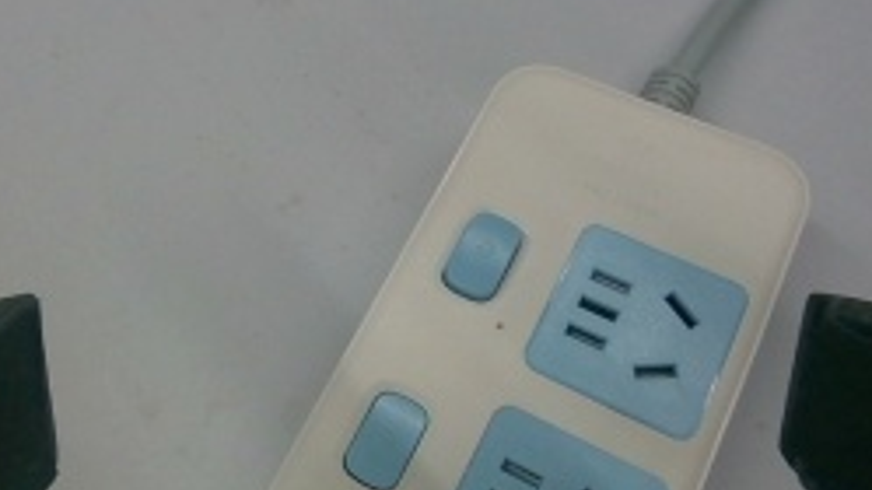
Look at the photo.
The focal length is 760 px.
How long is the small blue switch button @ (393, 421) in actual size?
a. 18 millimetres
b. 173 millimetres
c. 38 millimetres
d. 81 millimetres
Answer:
a.
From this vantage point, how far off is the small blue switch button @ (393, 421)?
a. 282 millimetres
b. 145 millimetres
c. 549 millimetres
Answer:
b.
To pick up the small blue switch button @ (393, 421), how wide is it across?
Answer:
11 millimetres
